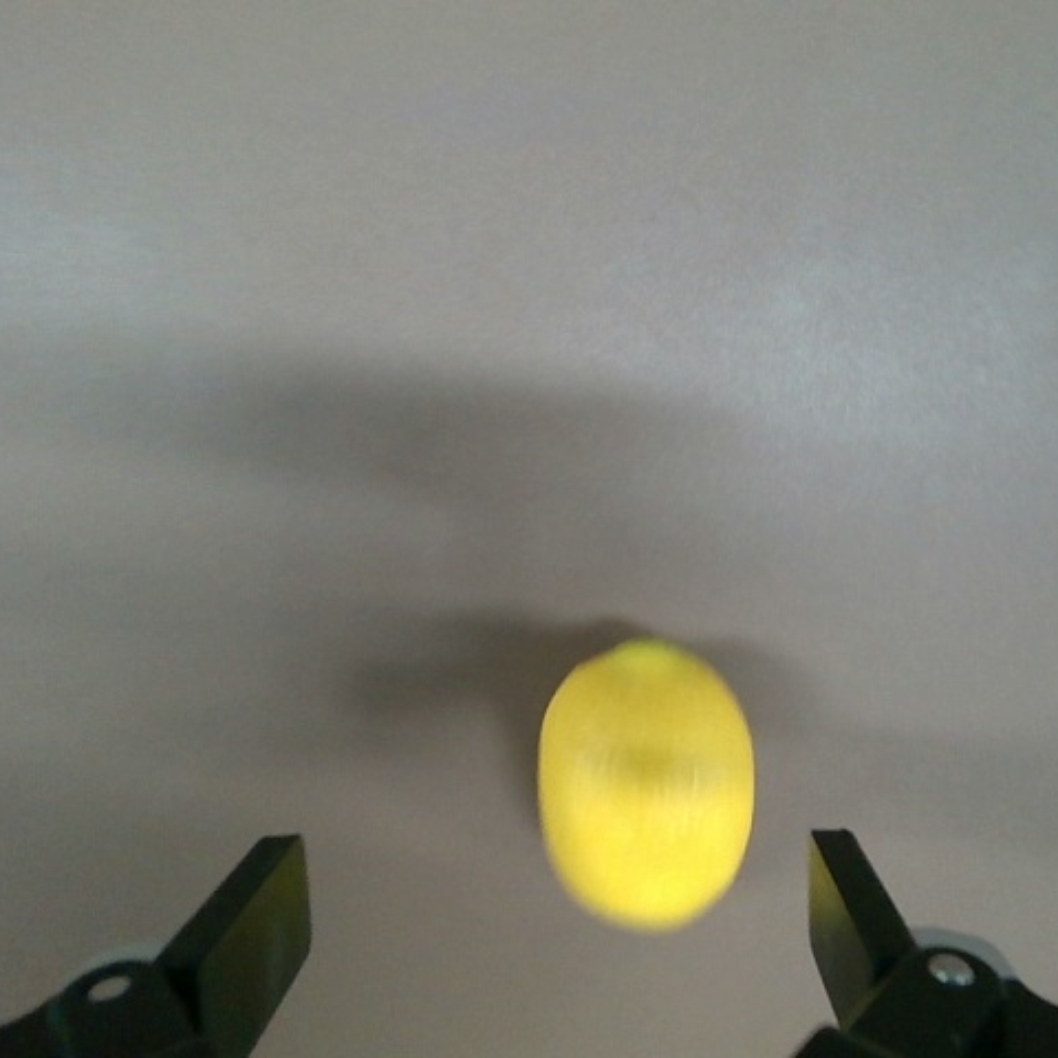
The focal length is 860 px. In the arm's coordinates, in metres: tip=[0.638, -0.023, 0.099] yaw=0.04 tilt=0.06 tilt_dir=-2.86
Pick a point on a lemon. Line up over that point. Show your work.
Lemon: pixel (649, 783)
Spot straight below the gripper: (577, 765)
Error right in the image ≈ 0.017 m
Error up in the image ≈ -0.003 m
Image right, in the arm's axes = (cos(yaw), sin(yaw)) = (cos(0.04), sin(0.04)) = (0.999, 0.040)
Image up, in the arm's axes = (-sin(yaw), cos(yaw)) = (-0.040, 0.999)
Move = error right × image right + error up × image up = 0.017 × (0.999, 0.040) + (-0.003) × (-0.040, 0.999) = (0.017, -0.002) m
Goal = tip + move = (0.638, -0.023) + (0.017, -0.002) = (0.655, -0.025) m
Length of the move = √(0.017² + (-0.002)²) = 0.017 m
Already lined up (within 0.02 m)? 0.017 < 0.02, so yes
